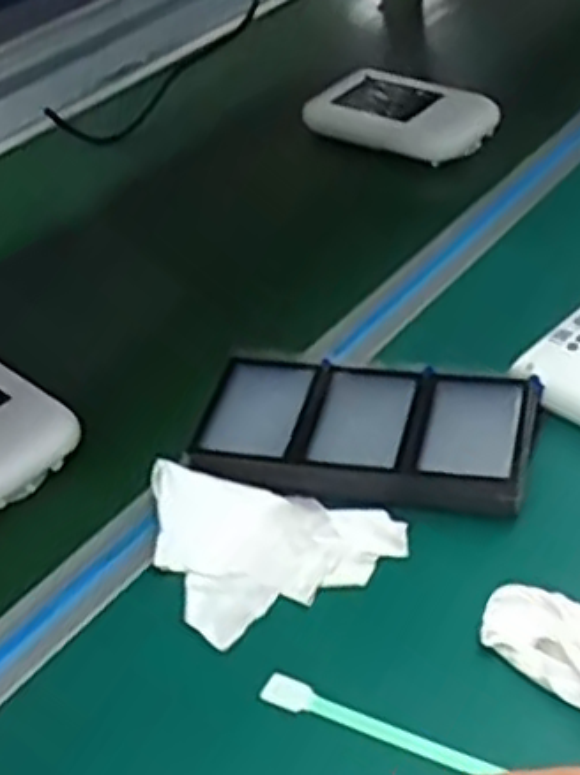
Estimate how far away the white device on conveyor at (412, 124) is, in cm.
87.7
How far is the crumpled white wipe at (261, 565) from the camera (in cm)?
52.5
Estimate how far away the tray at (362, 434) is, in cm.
57.7
